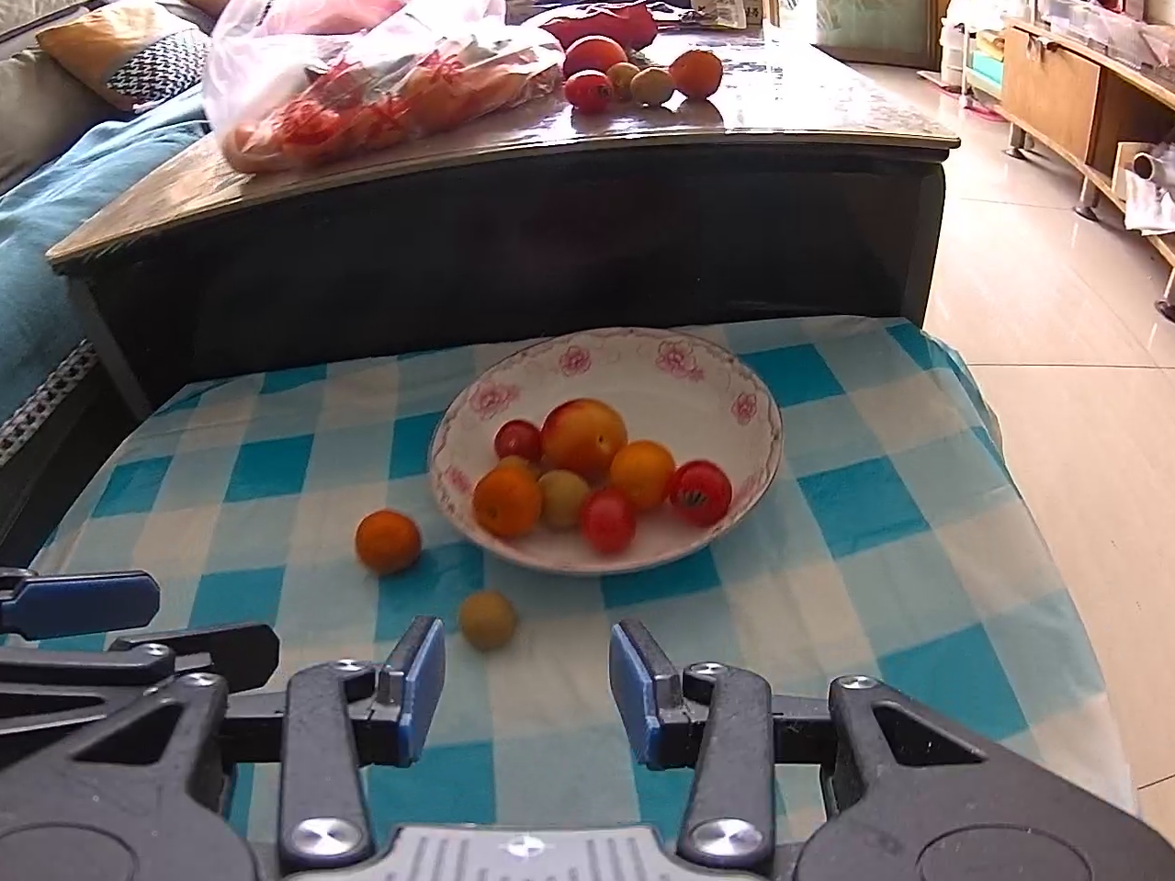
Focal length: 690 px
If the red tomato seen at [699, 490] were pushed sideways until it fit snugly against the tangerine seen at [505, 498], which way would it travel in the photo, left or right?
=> left
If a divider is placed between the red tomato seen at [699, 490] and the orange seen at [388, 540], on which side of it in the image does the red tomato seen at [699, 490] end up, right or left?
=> right
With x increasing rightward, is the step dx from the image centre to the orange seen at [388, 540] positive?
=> no
